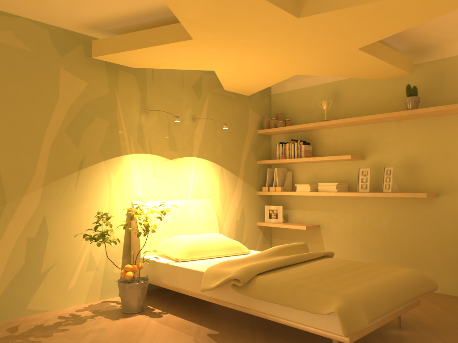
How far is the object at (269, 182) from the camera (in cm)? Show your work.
Endpoints: (272, 169), (266, 191)
True size ≈ 30.4 cm
Size in the image = √((272 − 266)² + (191 − 169)²) = 23 px
Focal length ≈ 400 px
Distance from the camera = focal length × true size / size in the image = 400 × 30.4 / 23 = 528.7 cm
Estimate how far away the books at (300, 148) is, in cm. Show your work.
Endpoints: (300, 139), (301, 157)
True size ≈ 22.0 cm
Size in the image = √((301 − 300)² + (157 − 139)²) = 18 px
Distance from the camera = focal length × true size / size in the image = 400 × 22.0 / 18 = 488.9 cm
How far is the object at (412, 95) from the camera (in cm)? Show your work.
Endpoints: (408, 83), (411, 109)
True size ≈ 25.8 cm
Size in the image = √((411 − 408)² + (109 − 83)²) = 26 px
Distance from the camera = focal length × true size / size in the image = 400 × 25.8 / 26 = 396.9 cm
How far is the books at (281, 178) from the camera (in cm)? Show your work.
Endpoints: (281, 168), (281, 186)
True size ≈ 23.7 cm
Size in the image = 186 − 168 = 18 px
Distance from the camera = focal length × true size / size in the image = 400 × 23.7 / 18 = 526.7 cm
